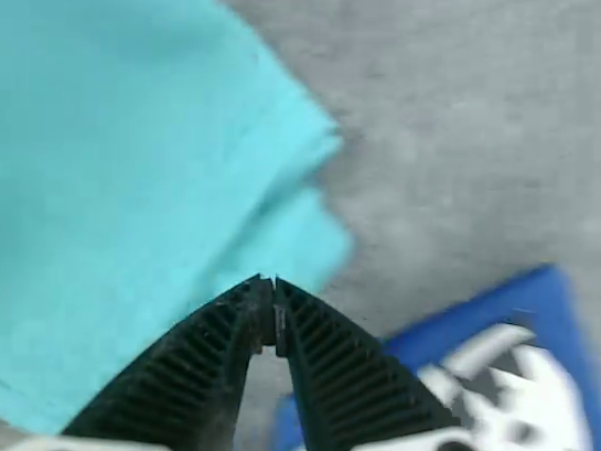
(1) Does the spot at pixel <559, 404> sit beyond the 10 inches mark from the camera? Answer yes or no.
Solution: no
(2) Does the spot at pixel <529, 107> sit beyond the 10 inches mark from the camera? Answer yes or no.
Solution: no
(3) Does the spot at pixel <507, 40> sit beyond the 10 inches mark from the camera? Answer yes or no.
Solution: no
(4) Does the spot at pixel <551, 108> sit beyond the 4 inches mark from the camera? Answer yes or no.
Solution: yes
